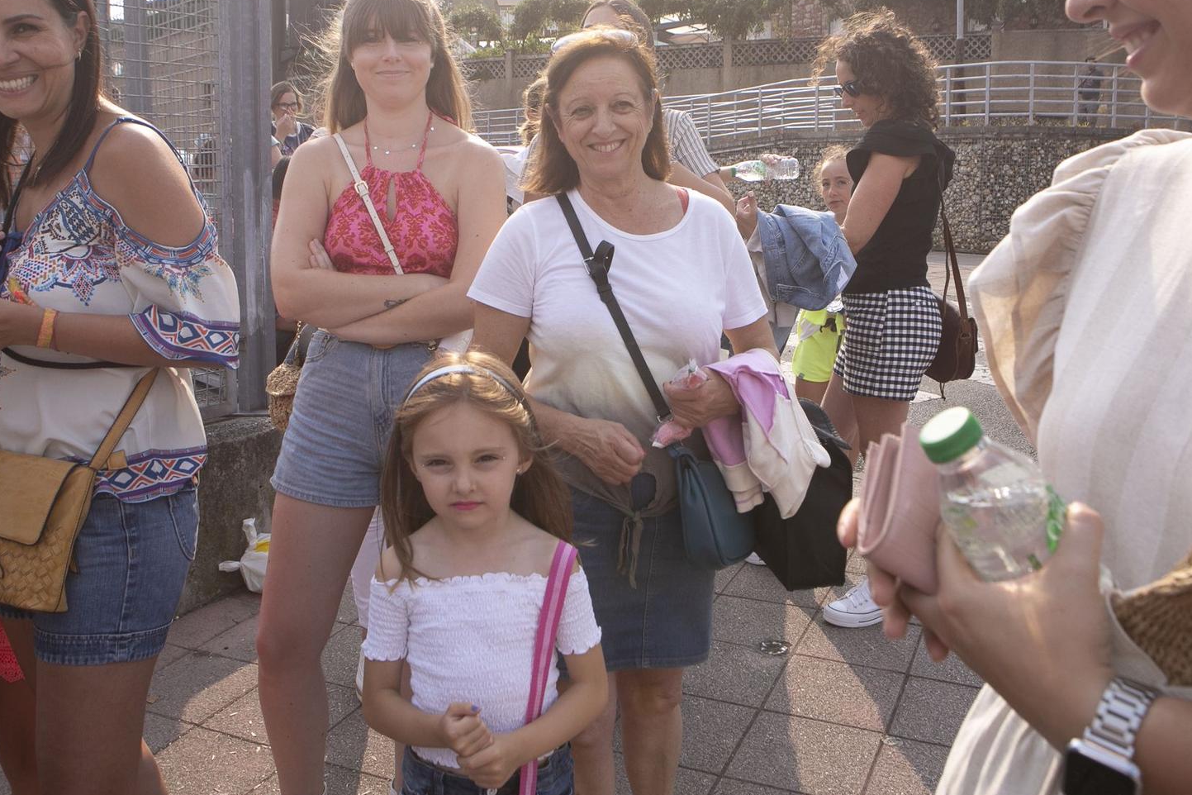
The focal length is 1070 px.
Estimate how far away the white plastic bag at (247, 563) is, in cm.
437.5
